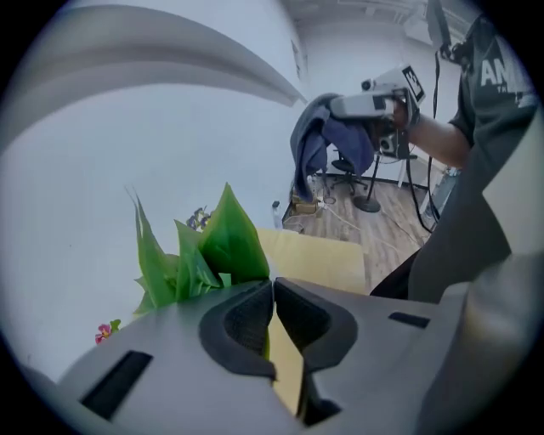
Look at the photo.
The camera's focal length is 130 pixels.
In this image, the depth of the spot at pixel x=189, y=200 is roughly 45.4 cm.
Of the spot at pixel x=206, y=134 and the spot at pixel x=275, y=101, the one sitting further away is the spot at pixel x=275, y=101.
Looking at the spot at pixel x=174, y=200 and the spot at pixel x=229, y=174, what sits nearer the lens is the spot at pixel x=174, y=200.
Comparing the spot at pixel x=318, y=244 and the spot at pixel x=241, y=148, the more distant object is the spot at pixel x=241, y=148.
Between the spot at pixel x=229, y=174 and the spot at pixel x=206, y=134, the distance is 23.2 cm.
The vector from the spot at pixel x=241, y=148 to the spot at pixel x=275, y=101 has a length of 77.5 cm.
